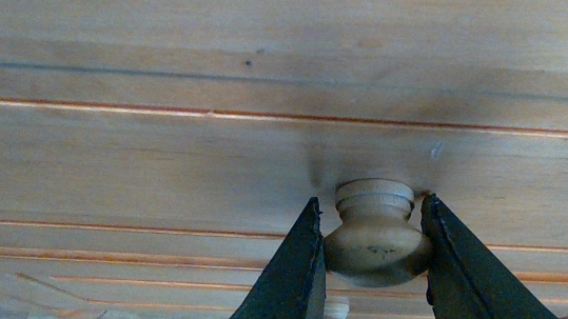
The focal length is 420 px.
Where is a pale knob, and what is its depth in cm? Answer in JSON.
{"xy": [376, 248], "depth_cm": 8.2}
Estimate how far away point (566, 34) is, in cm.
5.3
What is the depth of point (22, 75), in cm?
6.2
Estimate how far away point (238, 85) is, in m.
0.06
